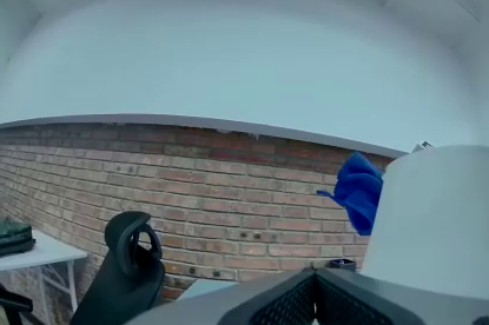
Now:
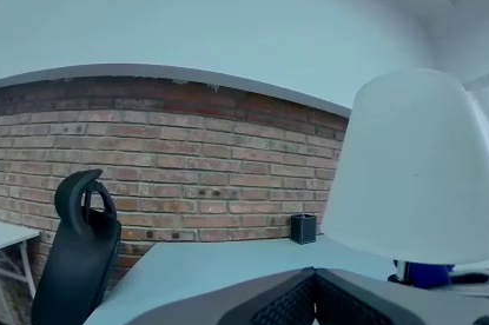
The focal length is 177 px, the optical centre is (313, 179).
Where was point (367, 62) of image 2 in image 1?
[401, 97]
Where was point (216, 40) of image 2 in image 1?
[254, 92]
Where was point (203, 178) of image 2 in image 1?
[245, 221]
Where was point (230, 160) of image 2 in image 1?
[270, 205]
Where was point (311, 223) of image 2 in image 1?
[350, 267]
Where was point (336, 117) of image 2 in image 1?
[375, 156]
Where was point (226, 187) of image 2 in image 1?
[267, 231]
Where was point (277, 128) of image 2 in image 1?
[316, 172]
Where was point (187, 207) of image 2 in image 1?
[229, 248]
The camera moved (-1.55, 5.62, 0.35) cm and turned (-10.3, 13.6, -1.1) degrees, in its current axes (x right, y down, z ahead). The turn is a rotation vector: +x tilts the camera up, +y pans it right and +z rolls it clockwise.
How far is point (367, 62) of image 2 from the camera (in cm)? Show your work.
Same point in image 1: (401, 97)
Lens distortion: too large to triangulate
Depth ≈ 99.8 cm
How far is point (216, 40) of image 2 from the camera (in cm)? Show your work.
Same point in image 1: (254, 92)
Lens distortion: too large to triangulate
Depth ≈ 57.5 cm
